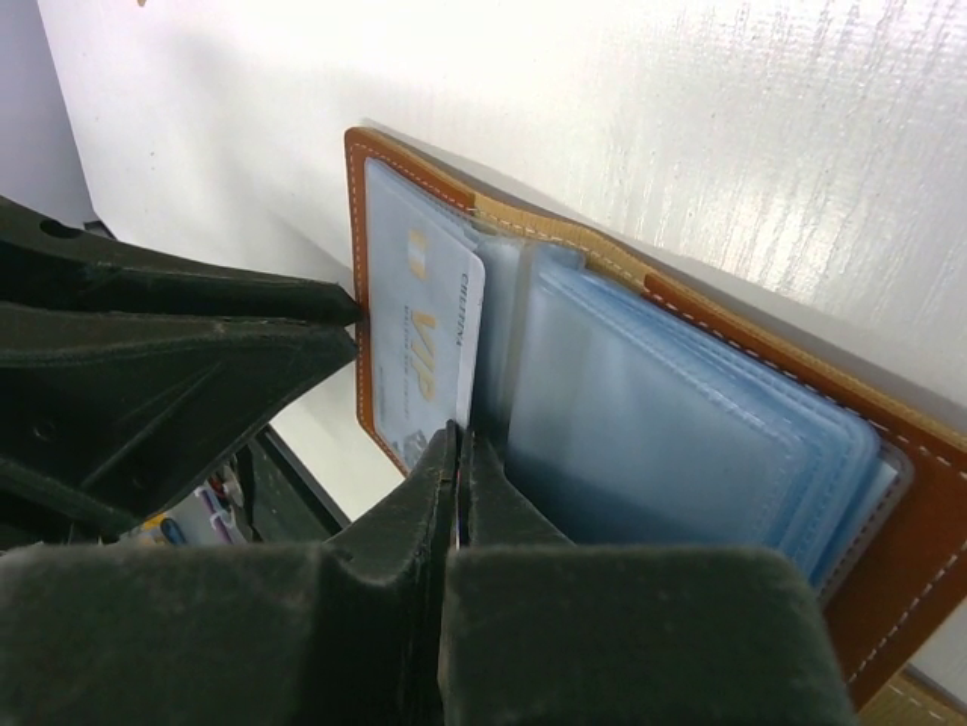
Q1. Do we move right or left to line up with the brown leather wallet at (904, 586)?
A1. right

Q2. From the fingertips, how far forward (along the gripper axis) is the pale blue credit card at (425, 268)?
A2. 2.7 centimeters

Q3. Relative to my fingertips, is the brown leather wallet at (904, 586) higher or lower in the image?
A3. lower

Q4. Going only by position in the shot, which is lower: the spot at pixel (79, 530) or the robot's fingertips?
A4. the spot at pixel (79, 530)

